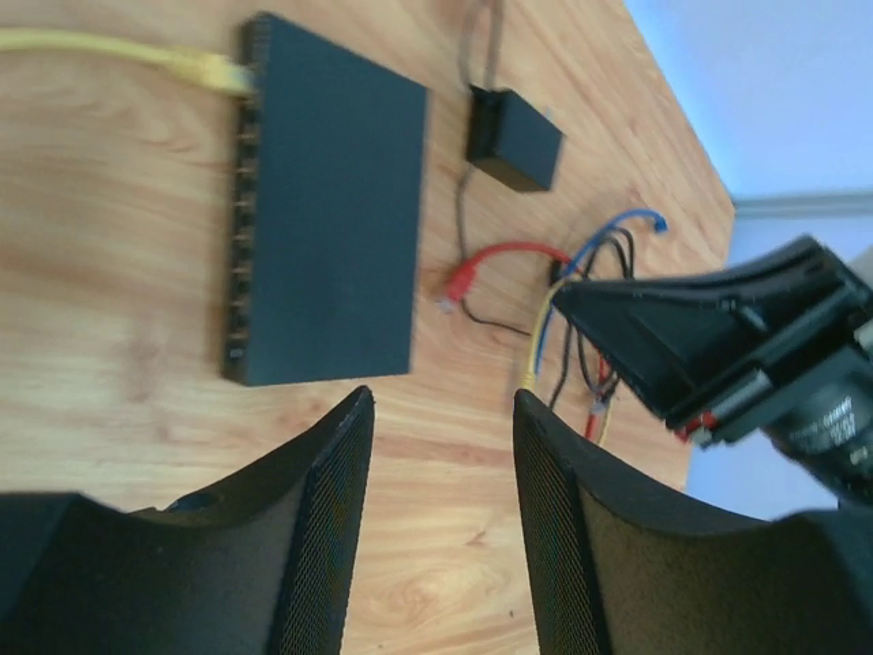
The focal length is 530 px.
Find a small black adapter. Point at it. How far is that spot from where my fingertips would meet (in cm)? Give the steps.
Where the fingertips would meet: at (441, 404), depth: about 14.9 cm
Small black adapter: at (513, 143), depth: about 34.2 cm
Ahead = object depth - fingertip depth = 34.2 - 14.9 = 19.3 cm
Right of the fingertips: about 4.5 cm
Down from the fingertips: about -14.1 cm
Straight-line distance = sqrt(ahead^2 + right^2 + down^2) = sqrt(19.3^2 + 4.5^2 + (-14.1)^2) = 24.3 cm
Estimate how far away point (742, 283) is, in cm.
25.0
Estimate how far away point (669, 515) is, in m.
0.069
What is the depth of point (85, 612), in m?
0.036
